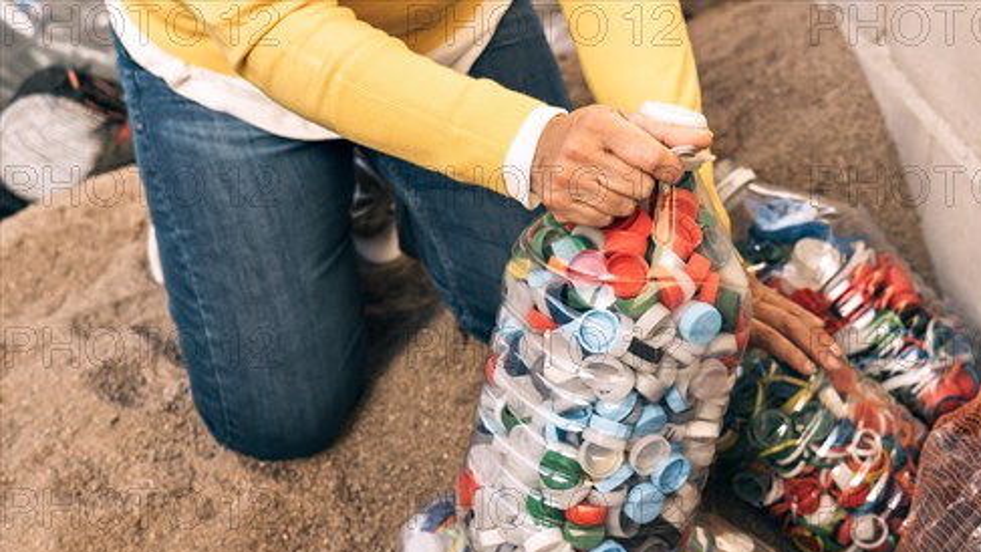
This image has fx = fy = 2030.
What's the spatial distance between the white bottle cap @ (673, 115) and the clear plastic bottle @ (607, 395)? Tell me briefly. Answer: The white bottle cap @ (673, 115) and the clear plastic bottle @ (607, 395) are 0.21 m apart.
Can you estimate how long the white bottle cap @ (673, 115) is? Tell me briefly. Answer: The real-world length of the white bottle cap @ (673, 115) comes to approximately 0.05 m.
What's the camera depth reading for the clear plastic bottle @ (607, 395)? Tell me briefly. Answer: The distance from the camera to the clear plastic bottle @ (607, 395) is 1.45 m.
